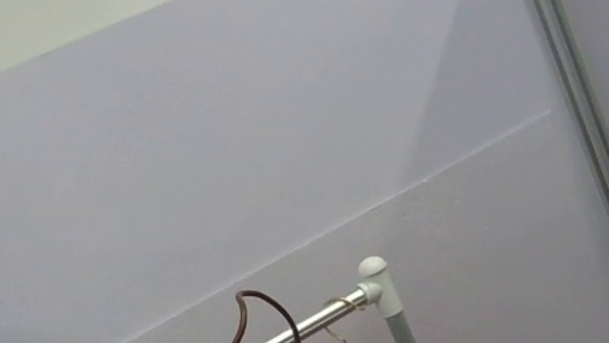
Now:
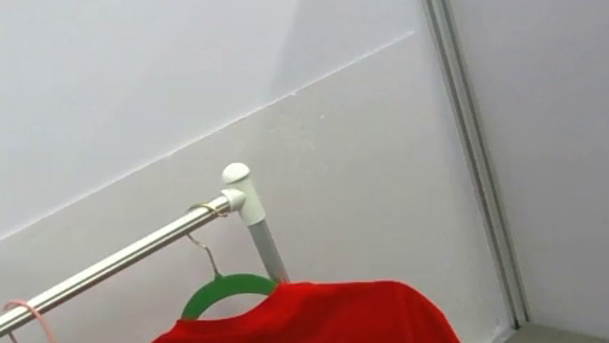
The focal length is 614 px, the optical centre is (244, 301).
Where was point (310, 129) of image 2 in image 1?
[444, 214]
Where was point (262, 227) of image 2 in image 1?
[400, 319]
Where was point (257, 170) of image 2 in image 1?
[392, 261]
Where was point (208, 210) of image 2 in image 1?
[346, 304]
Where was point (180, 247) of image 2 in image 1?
[319, 340]
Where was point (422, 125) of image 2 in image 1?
[564, 203]
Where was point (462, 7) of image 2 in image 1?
[602, 84]
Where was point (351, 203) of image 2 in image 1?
[490, 286]
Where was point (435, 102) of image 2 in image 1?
[577, 180]
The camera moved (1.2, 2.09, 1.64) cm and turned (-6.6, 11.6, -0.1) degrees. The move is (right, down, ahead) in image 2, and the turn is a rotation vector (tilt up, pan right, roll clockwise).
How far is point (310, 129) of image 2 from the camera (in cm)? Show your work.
In image 1: (444, 214)
Lens distortion: small
Without the rotation = (444, 214) rotated by (6.6, -11.6, 0.1) degrees = (316, 146)
Parallax in y = 146 − 129 = 17 px
Pixels from centre = 146 − 301 = -155 px
Depth = (focal length × move down − pixels from centre × move ahead) ÷ parallax = (614 × 2.09 − (-155) × 1.64) ÷ 17 = (1283.26 − (-254.2)) ÷ 17 = 1537.46 ÷ 17 = 90.4 cm
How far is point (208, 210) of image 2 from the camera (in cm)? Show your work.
In image 1: (346, 304)
Lens distortion: small
Without the rotation = (346, 304) rotated by (6.6, -11.6, 0.1) degrees = (221, 233)
Parallax in y = 233 − 210 = 23 px
Pixels from centre = 233 − 301 = -68 px
Depth = (focal length × move down − pixels from centre × move ahead) ÷ parallax = (614 × 2.09 − (-68) × 1.64) ÷ 23 = (1283.26 − (-111.52)) ÷ 23 = 1394.78 ÷ 23 = 60.6 cm
